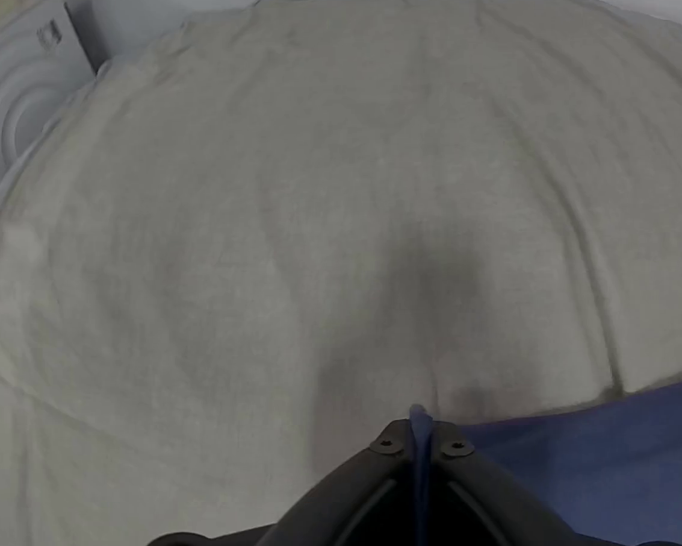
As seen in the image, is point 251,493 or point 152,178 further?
point 152,178

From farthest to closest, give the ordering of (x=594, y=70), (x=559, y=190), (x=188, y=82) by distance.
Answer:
(x=188, y=82)
(x=594, y=70)
(x=559, y=190)

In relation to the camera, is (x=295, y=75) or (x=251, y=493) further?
(x=295, y=75)

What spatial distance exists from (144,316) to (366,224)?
0.136 metres

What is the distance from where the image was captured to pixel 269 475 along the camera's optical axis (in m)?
0.122

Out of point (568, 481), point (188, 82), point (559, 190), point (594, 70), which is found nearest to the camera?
point (568, 481)

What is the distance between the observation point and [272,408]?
0.446 feet

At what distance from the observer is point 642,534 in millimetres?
66

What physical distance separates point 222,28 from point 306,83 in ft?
1.385

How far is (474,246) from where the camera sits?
0.148m

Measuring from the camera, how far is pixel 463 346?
0.417 ft

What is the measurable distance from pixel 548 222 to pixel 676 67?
1.241 feet

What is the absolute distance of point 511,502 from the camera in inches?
2.19

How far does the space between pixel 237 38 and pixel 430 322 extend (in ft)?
1.723

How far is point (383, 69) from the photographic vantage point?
0.267m

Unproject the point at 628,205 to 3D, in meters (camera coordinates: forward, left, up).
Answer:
(0.138, -0.154, 0.039)

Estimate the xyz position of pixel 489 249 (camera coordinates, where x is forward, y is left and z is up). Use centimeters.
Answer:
(14.6, -6.7, 1.1)

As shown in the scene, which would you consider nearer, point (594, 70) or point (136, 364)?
point (136, 364)

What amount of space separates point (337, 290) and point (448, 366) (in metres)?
0.059

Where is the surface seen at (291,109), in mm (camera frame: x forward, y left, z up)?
(254, 44, 127)

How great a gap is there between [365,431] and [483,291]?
0.075 meters

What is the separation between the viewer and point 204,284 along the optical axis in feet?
0.588

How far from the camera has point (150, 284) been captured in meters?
0.191
